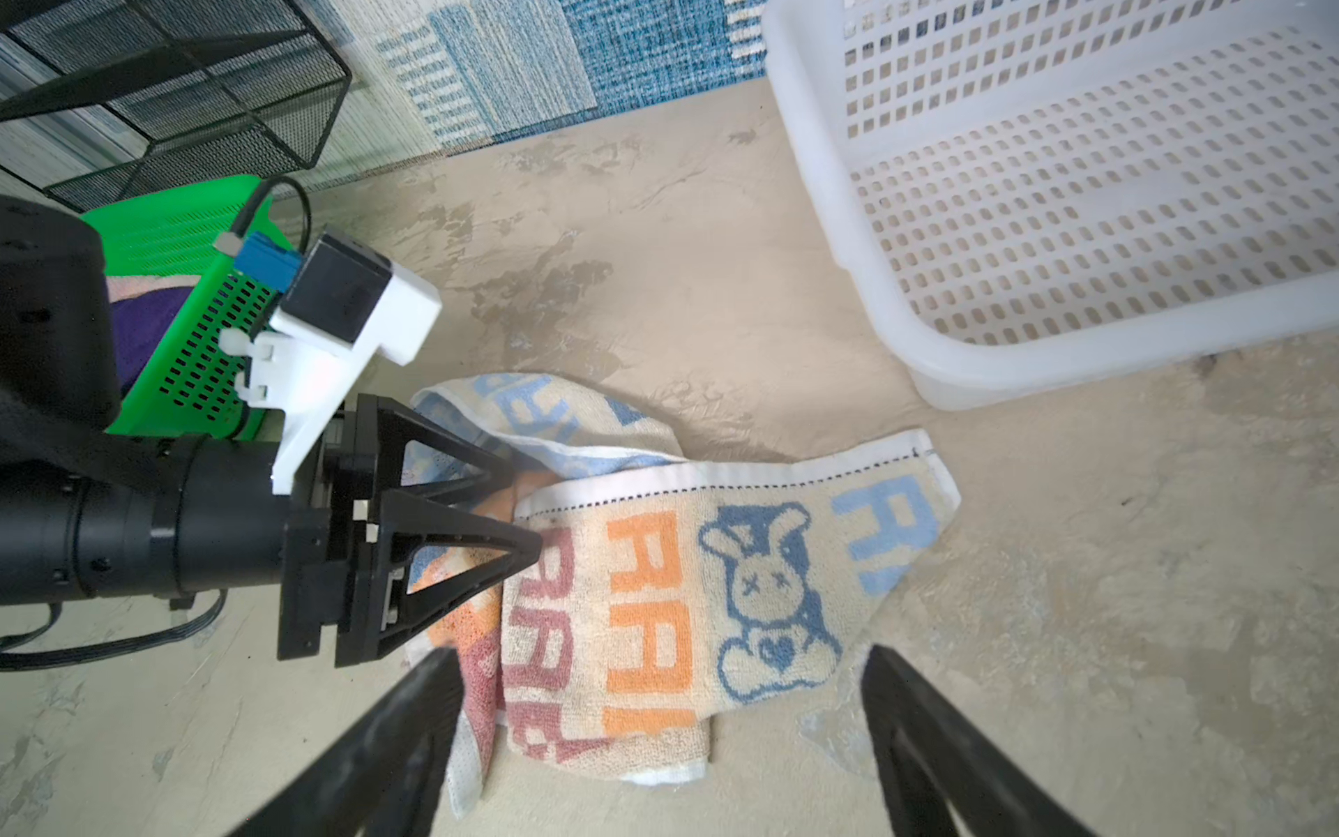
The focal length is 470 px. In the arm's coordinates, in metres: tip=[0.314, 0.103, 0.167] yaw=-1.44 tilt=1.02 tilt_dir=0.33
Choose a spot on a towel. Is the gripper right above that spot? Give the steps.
Towel: at (699, 594)
Where the gripper would land: (755, 693)
Offset right in the image: about -0.022 m
Offset up in the image: about 0.039 m
Image right, in the arm's axes = (cos(yaw), sin(yaw)) = (cos(-1.44), sin(-1.44)) = (0.130, -0.991)
Image up, in the arm's axes = (-sin(yaw), cos(yaw)) = (0.991, 0.130)
Move = offset right * image right + offset up * image up = -0.022 * (0.130, -0.991) + 0.039 * (0.991, 0.130) = (0.036, 0.027) m
Goal = tip + move = (0.314, 0.103) + (0.036, 0.027) = (0.350, 0.130) m
Distance to move = sqrt(0.036^2 + 0.027^2) = 0.045 m
Lined up (within 0.02 m)? 0.045 >= 0.02, so no
